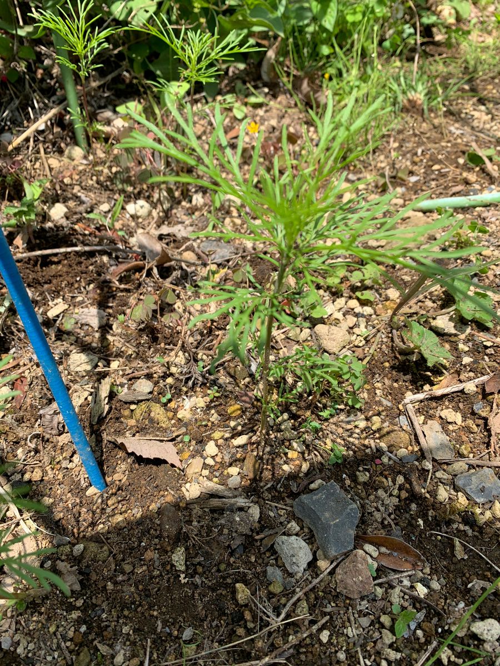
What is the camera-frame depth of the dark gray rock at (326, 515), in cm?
29.0
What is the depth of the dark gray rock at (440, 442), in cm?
32.3
